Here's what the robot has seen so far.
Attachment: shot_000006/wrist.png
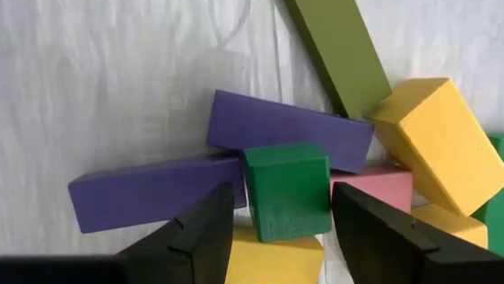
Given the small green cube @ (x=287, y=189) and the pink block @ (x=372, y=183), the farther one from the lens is the pink block.
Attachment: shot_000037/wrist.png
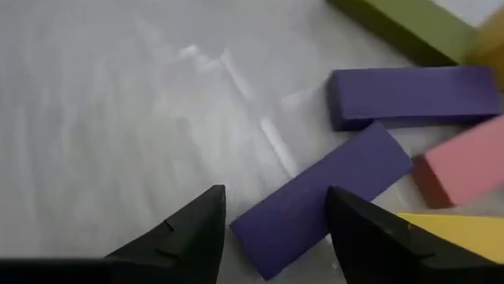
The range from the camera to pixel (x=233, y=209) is twelve centimetres.
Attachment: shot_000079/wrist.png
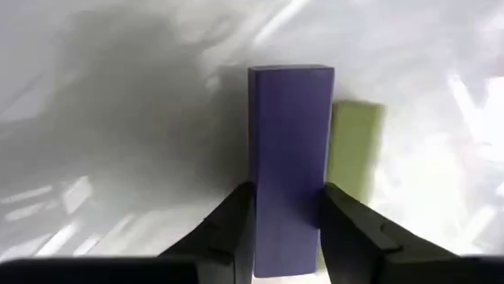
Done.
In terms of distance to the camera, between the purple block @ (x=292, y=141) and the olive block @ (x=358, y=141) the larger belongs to the olive block.
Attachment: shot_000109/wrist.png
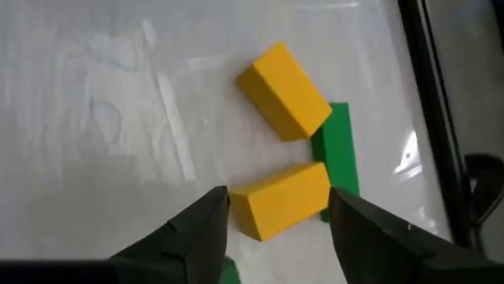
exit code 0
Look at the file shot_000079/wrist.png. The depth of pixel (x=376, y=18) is twelve centimetres.
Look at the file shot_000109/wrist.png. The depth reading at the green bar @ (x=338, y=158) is twenty-two centimetres.
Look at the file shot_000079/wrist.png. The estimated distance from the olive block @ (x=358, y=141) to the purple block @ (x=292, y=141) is four centimetres.
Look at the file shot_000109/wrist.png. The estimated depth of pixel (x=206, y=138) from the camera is nineteen centimetres.
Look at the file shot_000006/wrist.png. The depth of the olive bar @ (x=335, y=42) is thirteen centimetres.
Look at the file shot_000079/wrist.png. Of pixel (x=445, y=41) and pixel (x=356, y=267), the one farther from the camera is pixel (x=445, y=41).
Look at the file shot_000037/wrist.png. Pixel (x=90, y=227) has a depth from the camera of twelve centimetres.
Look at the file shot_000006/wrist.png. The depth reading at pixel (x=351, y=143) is fourteen centimetres.
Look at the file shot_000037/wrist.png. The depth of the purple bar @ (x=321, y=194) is eleven centimetres.
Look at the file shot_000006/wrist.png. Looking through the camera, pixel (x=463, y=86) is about sixteen centimetres away.
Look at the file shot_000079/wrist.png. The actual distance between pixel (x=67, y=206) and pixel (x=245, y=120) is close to seven centimetres.
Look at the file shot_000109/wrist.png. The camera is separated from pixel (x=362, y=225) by eight centimetres.
